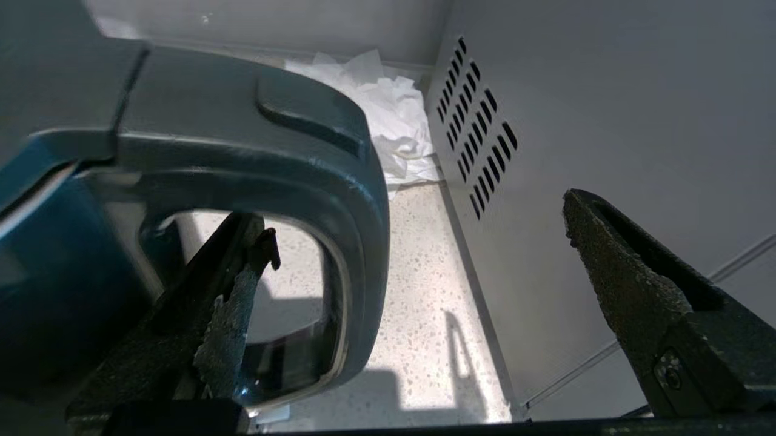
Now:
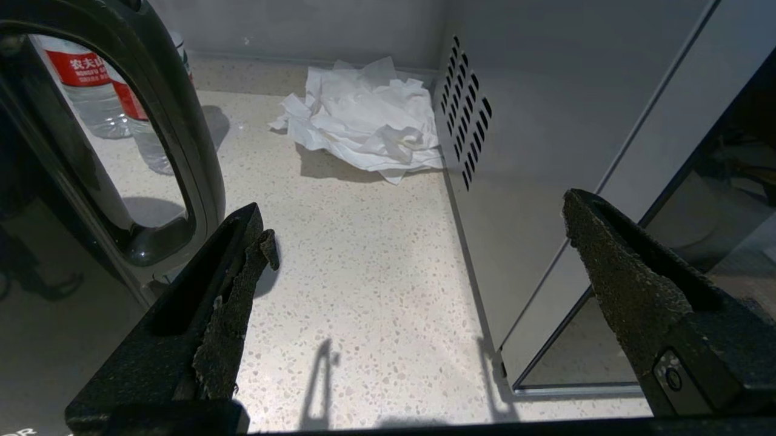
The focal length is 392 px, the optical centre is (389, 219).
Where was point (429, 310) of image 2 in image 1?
[440, 352]
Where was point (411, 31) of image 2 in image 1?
[401, 22]
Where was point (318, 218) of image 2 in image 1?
[309, 245]
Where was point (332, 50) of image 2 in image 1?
[311, 40]
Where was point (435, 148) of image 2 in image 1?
[429, 156]
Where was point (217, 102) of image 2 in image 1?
hidden
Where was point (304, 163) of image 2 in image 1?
hidden
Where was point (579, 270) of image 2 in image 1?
hidden
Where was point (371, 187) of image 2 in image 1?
hidden
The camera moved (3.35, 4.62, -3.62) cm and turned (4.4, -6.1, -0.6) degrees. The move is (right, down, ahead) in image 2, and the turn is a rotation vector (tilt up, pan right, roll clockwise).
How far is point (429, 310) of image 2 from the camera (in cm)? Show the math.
Same point in image 1: (440, 352)
Lens distortion: small
Corrected for the turn = (440, 352) rotated by (-4.4, 6.1, 0.6) degrees = (484, 390)
Parallax in y = 390 − 310 = 80 px
Pixels from centre = 390 − 219 = 171 px
Depth = (focal length × move down − pixels from centre × move ahead) / parallax = (392 × 4.62 − 171 × (-3.62)) / 80 = (1811.04 − (-619.02)) / 80 = 2430.06 / 80 = 30.4 cm
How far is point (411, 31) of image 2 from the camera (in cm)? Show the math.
Same point in image 1: (401, 22)
Lens distortion: small
Corrected for the turn = (401, 22) rotated by (-4.4, 6.1, 0.6) degrees = (444, 57)
Parallax in x = 444 − 411 = 33 px
Pixels from centre = 444 − 389 = 55 px
Depth = (focal length × move right − pixels from centre × move ahead) / parallax = (392 × 3.35 − 55 × (-3.62)) / 33 = (1313.2 − (-199.1)) / 33 = 1512.3 / 33 = 45.8 cm
